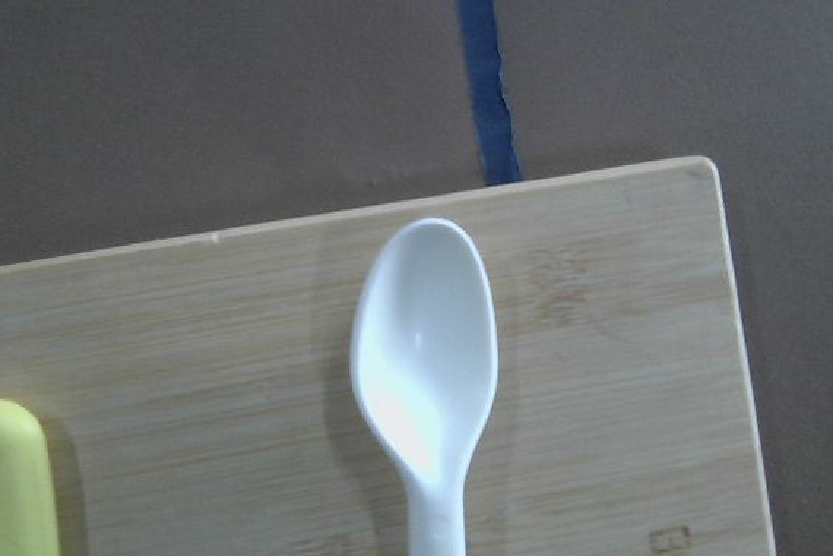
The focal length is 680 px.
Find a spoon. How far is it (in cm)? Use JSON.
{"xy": [424, 338], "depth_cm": 14.8}
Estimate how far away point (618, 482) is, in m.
0.159
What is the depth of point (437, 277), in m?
0.150
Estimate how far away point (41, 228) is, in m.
0.167
